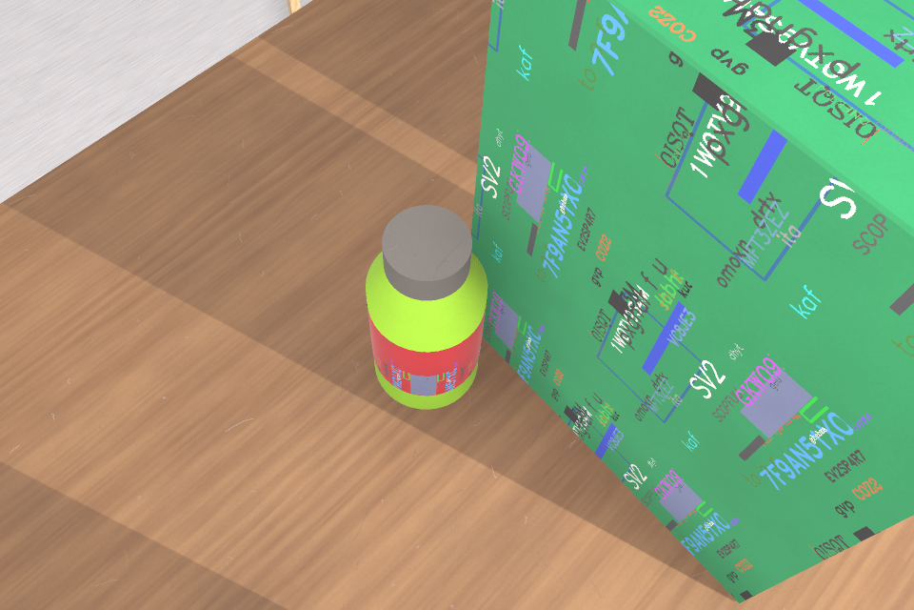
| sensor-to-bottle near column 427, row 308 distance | 11.2 inches |
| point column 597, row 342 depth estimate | 11.1 inches |
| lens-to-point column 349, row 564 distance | 12.6 inches |
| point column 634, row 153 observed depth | 8.2 inches |
